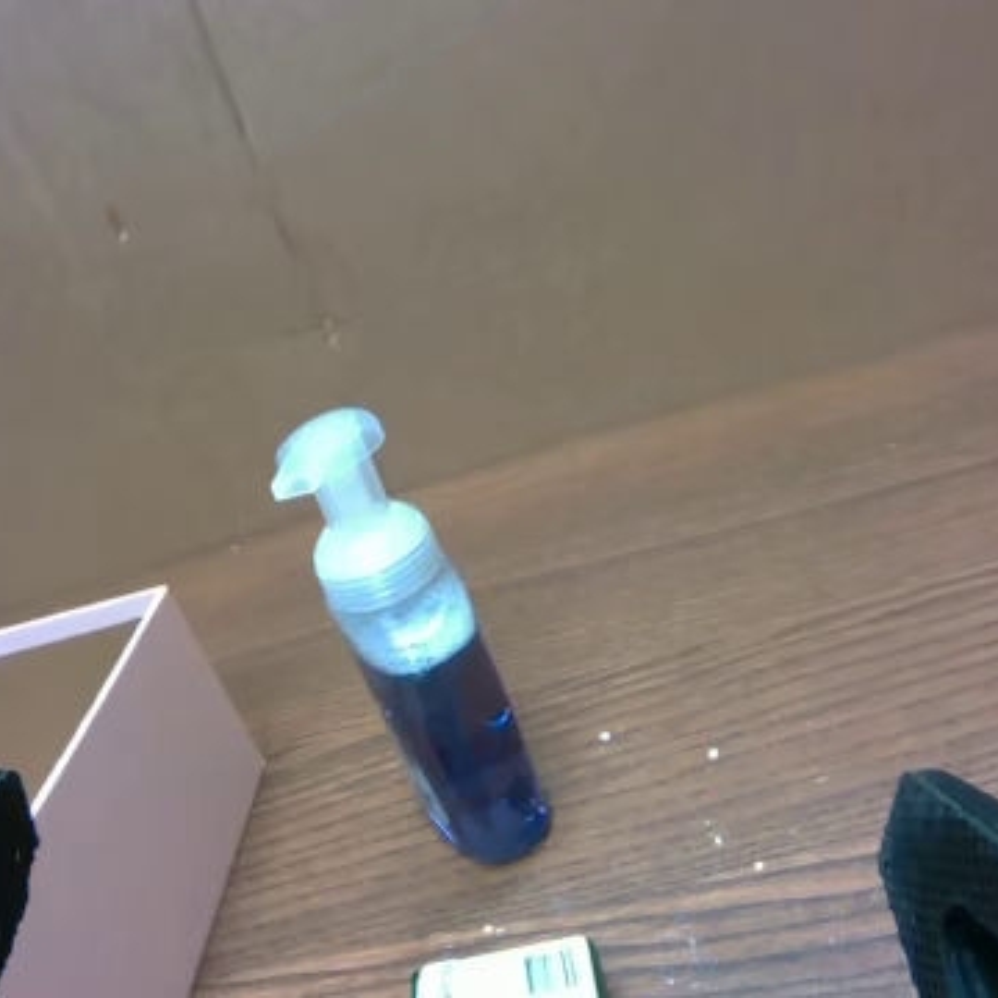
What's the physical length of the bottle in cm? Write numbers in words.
seventeen centimetres

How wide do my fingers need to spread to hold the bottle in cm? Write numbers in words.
four centimetres

